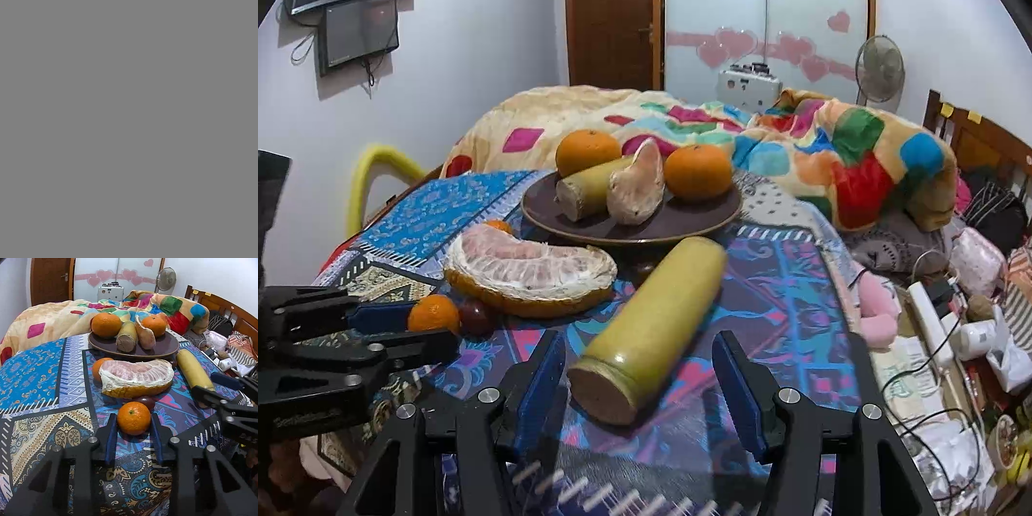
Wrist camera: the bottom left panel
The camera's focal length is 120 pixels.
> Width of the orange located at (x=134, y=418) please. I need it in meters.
Approximately 0.032 metres
